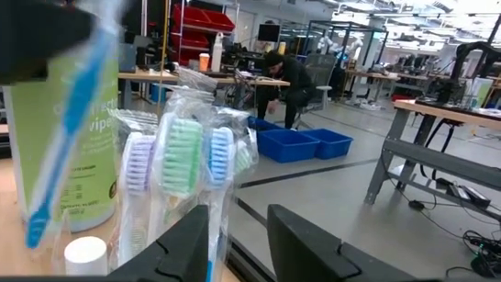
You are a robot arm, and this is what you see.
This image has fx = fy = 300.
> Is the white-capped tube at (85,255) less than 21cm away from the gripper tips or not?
yep
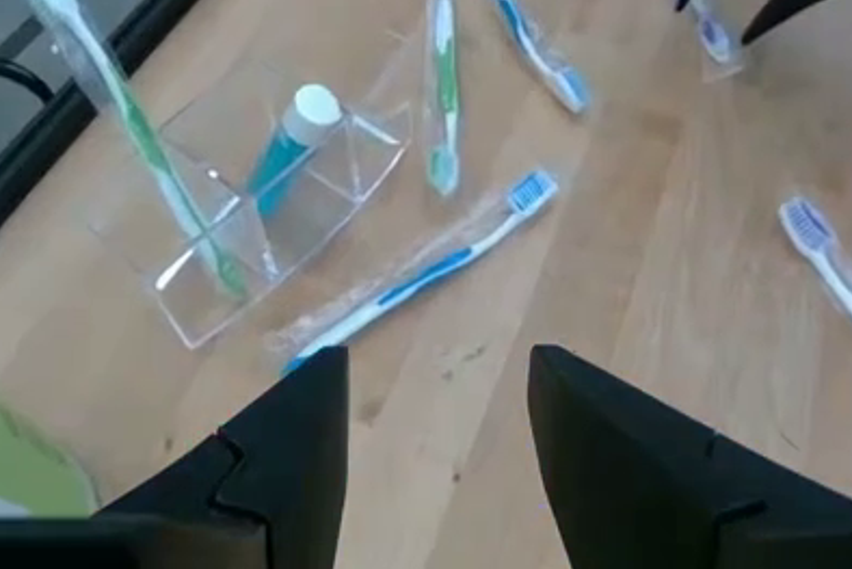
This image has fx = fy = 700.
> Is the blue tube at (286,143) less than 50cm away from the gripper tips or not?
yep
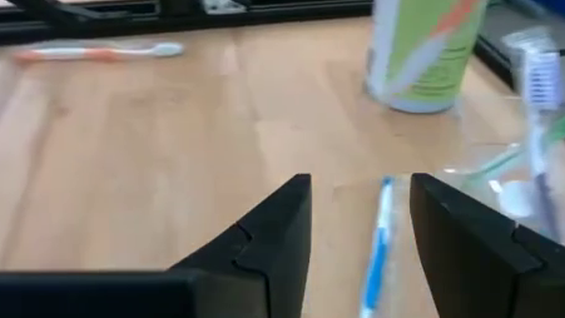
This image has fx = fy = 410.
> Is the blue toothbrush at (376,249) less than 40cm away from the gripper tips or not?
yep
